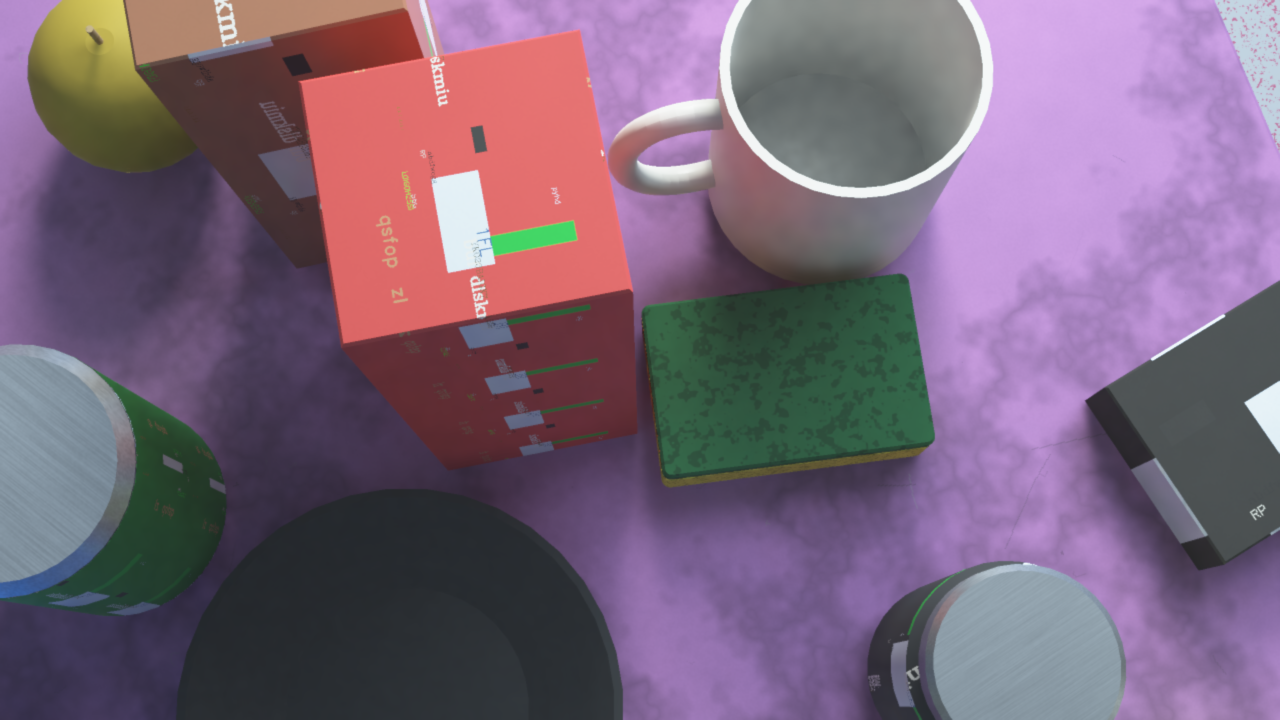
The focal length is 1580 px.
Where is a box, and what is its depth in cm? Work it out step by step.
Pixel: (478, 247)
Edge pixels: (331, 283), (620, 230)
Apparent size = sqrt((620 - 331)**2 + (283 - 230)**2) = 294 px
Real size ~ 6.8 cm
Depth = focal length * real size / apparent size = 1580 * 6.8 / 294 = 36.5 cm
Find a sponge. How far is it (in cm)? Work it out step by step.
Pixel: (786, 380)
Edge pixels: (651, 397), (922, 362)
Apparent size = sqrt((922 - 651)**2 + (397 - 362)**2) = 273 px
Real size ~ 9.4 cm
Depth = focal length * real size / apparent size = 1580 * 9.4 / 273 = 54.4 cm
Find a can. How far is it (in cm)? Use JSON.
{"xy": [98, 491], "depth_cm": 45.1}
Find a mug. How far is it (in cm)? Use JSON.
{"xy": [827, 126], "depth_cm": 58.5}
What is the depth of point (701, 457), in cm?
53.6
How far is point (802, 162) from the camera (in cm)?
58.3
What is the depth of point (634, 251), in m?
0.580
